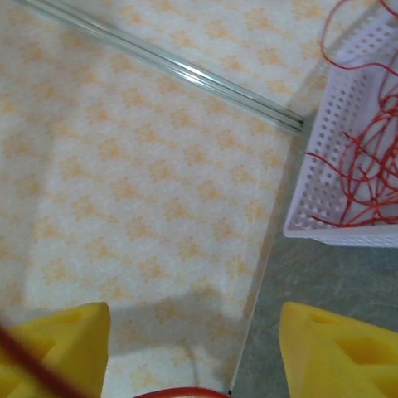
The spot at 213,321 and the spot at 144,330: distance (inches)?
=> 6.0
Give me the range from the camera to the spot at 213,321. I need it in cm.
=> 72.6
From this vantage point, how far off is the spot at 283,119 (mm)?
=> 832
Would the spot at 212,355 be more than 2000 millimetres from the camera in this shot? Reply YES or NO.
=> NO.
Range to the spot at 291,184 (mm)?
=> 729
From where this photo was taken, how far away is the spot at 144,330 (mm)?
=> 686
